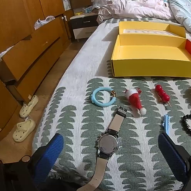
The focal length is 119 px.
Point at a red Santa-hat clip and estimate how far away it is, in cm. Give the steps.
Pixel: (135, 101)
Edges: (132, 88), (138, 112)
Span in pixels = √((138 − 132)² + (112 − 88)²) = 25 px
True span ≈ 5.6 cm
Distance = focal length × true span / span in pixels = 119 × 5.6 / 25 = 26.7 cm
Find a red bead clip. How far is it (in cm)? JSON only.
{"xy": [162, 94], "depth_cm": 26.8}
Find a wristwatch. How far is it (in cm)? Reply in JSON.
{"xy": [108, 144], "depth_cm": 20.3}
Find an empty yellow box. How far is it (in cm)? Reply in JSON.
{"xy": [163, 65], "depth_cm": 28.5}
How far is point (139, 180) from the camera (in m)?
0.181
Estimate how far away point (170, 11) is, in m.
0.809
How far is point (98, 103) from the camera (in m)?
0.269
